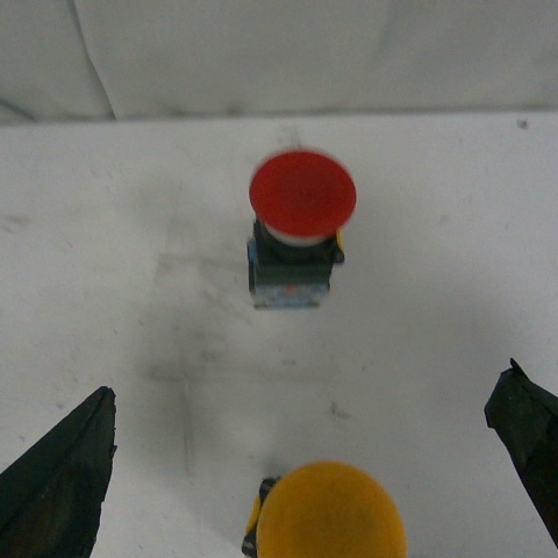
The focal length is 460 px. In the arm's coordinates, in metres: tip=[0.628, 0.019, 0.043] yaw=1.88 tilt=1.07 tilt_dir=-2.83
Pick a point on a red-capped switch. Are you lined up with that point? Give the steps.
Red-capped switch: at (301, 233)
Spot straight below the gripper: (264, 470)
Error right in the image ≈ 0.009 m
Error up in the image ≈ 0.064 m
Image right, in the arm's axes = (cos(yaw), sin(yaw)) = (cos(1.88), sin(1.88)) = (-0.304, 0.953)
Image up, in the arm's axes = (-sin(yaw), cos(yaw)) = (-0.953, -0.304)
Move = error right × image right + error up × image up = 0.009 × (-0.304, 0.953) + 0.064 × (-0.953, -0.304) = (-0.064, -0.011) m
Target = tip + move = (0.628, 0.019) + (-0.064, -0.011) = (0.564, 0.008) m
Distance to move = √((-0.064)² + (-0.011)²) = 0.065 m
Lined up (within 0.02 m)? 0.065 ≥ 0.02, so no
